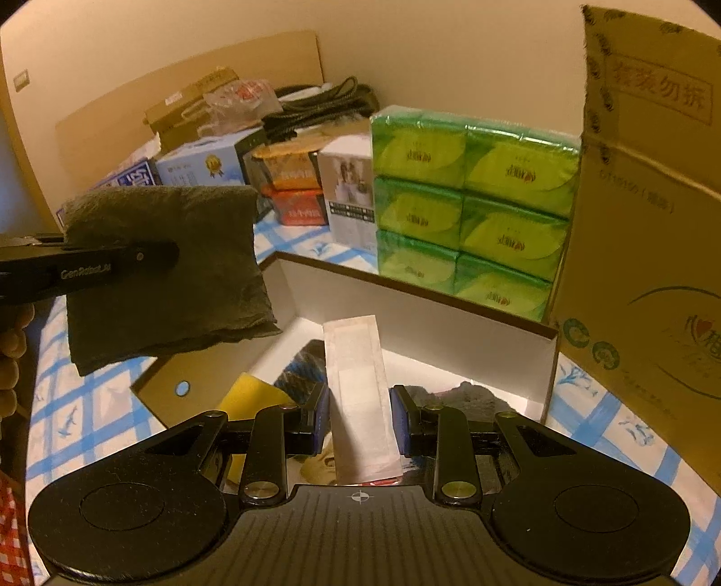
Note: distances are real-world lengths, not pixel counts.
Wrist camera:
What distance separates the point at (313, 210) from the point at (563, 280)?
Approx. 489 mm.
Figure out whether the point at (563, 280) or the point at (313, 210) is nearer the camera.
The point at (563, 280).
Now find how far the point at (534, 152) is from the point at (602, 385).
Approx. 282 mm.
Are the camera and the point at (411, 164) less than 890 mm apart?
Yes.
